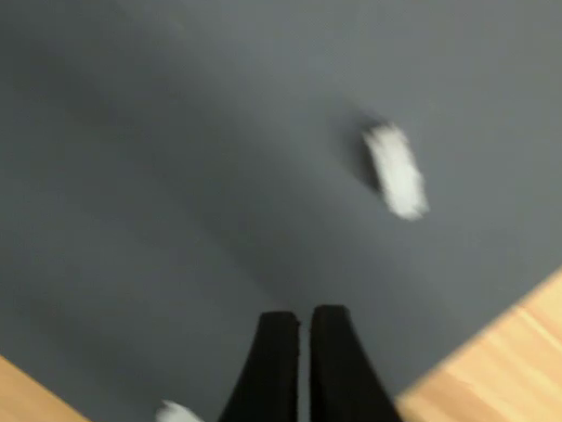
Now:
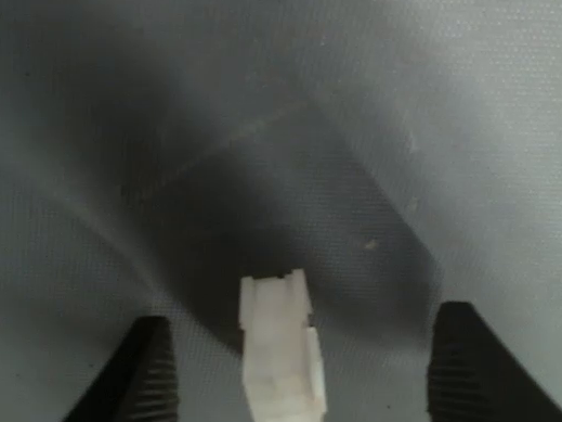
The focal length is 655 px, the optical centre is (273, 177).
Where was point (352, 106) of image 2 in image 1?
[435, 56]
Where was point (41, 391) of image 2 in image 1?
[297, 247]
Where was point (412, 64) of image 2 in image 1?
[459, 30]
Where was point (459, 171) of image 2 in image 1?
[494, 79]
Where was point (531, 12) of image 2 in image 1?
out of view
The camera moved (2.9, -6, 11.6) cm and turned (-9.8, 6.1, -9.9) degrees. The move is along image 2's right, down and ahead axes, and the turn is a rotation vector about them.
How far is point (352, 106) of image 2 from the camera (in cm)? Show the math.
Match in image 1: (435, 56)
Lens distortion: small
Without the rotation = (435, 56) rotated by (9.8, -6.1, 9.9) degrees = (397, -35)
Parallax in y = -35 - 106 = -141 px
Pixels from centre = -35 - 177 = -212 px
Depth = (focal length · move down - pixels from centre · move ahead) / parallax = (655 · (-6) - (-212) · 11.6) / (-141) = (-3930 - (-2459.2)) / (-141) = -1470.8 / (-141) = 10.4 cm
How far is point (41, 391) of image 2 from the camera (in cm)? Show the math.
Match in image 1: (297, 247)
Lens distortion: small
Without the rotation = (297, 247) rotated by (9.8, -6.1, 9.9) degrees = (225, 132)
Parallax in y = 132 - 391 = -259 px
Pixels from centre = 132 - 177 = -45 px
Depth = (focal length · move down - pixels from centre · move ahead) / parallax = (655 · (-6) - (-45) · 11.6) / (-259) = (-3930 - (-522)) / (-259) = -3408 / (-259) = 13.2 cm
